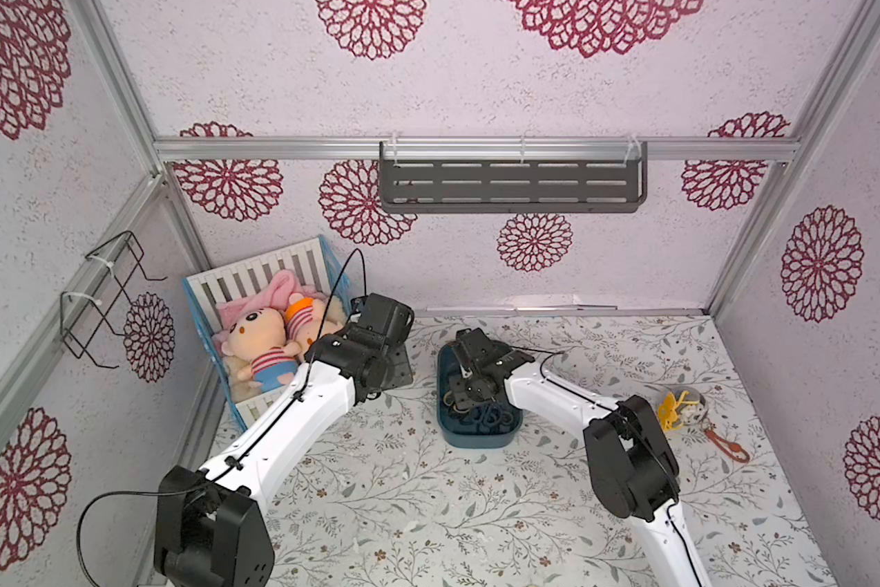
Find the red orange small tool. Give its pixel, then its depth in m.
(729, 447), 1.008 m
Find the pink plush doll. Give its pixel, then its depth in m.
(251, 330), 0.985 m
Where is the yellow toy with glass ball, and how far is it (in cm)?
(680, 408), 98.9 cm
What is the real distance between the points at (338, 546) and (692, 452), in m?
0.691
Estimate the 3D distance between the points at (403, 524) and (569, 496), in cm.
30.8
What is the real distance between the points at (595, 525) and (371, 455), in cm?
43.3
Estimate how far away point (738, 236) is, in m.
1.135
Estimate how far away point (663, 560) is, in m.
0.638
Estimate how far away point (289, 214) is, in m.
1.081
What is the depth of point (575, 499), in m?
0.942
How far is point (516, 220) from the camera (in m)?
1.123
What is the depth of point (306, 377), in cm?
55.4
